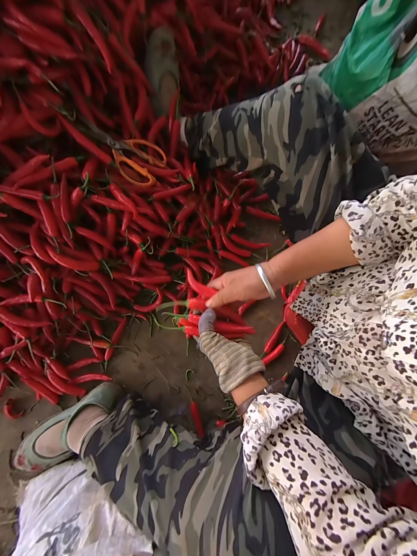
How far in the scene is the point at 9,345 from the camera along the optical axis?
420mm

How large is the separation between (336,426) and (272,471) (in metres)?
0.120

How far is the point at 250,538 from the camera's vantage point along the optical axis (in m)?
0.196

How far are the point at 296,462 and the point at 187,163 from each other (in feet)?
1.780

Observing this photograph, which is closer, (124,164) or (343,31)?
(124,164)

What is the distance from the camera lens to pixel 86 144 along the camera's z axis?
392mm

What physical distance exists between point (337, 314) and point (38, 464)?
60.3 centimetres

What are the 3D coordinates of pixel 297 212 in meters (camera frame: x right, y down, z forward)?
(0.162, -0.120, 0.378)

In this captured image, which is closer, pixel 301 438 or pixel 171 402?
pixel 301 438

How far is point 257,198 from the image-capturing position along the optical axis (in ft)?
1.798

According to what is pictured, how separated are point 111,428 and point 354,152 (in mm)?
587

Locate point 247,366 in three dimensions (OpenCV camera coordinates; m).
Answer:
(0.050, 0.115, 0.269)

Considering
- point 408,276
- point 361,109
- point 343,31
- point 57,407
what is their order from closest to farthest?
point 408,276
point 361,109
point 57,407
point 343,31

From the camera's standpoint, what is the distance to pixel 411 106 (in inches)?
14.01

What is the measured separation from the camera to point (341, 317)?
0.968ft

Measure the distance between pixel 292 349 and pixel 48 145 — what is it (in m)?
0.654

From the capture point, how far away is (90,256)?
0.417 meters

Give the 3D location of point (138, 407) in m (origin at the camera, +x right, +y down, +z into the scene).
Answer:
(-0.133, 0.247, 0.394)

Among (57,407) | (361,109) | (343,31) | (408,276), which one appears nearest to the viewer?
(408,276)

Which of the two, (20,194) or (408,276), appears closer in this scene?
(408,276)

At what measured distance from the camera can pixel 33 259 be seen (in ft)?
1.275

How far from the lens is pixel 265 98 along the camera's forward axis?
0.327 meters

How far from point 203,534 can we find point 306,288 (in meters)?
0.351
